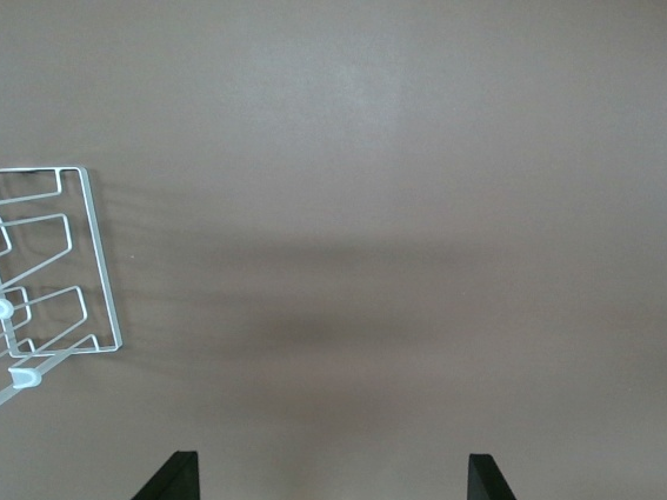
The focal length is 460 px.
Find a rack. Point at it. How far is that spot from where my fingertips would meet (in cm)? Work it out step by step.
Where the fingertips would meet: at (336, 459), depth ≈ 16.4 cm
Rack: at (44, 282), depth ≈ 56.3 cm
Forward = object depth - fingertip depth = 56.3 - 16.4 = 39.9 cm
Right of the fingertips ≈ -38.9 cm
Down from the fingertips ≈ -6.8 cm
Total distance = √(forward² + right² + down²) = √(39.9² + (-38.9)² + (-6.8)²) = 56.1 cm
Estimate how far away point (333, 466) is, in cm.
65.8
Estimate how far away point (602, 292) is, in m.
0.60
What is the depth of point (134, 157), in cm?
52.7
